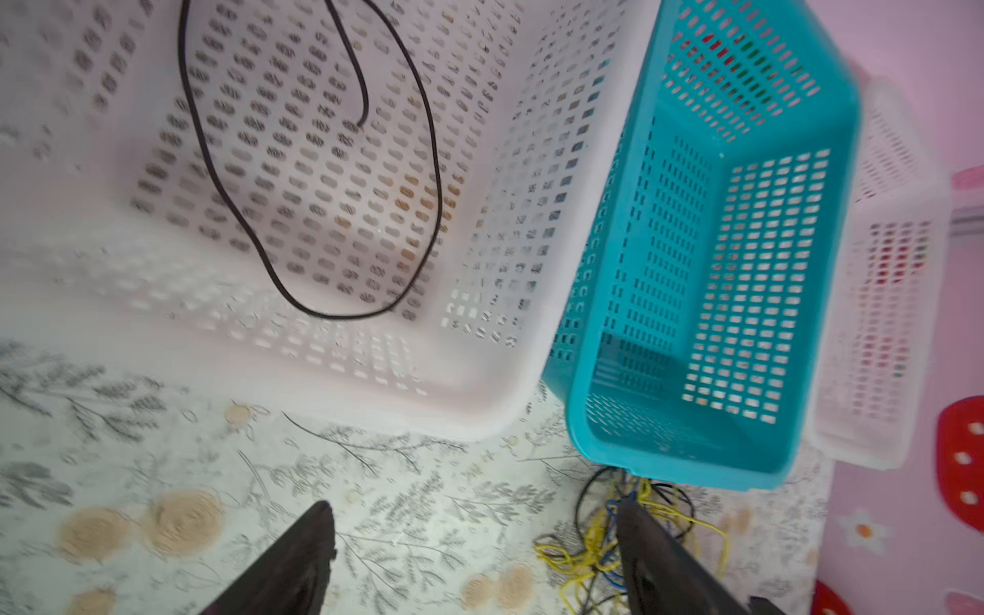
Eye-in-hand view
If a curtain were drawn across the photo starting from the right edge, would the white basket at 131,283 be hidden before the centre is? Return JSON.
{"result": "no"}

Panning which way, left or right, would be a mistake if you want the white basket at 131,283 centred in the shot? Return JSON.
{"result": "right"}

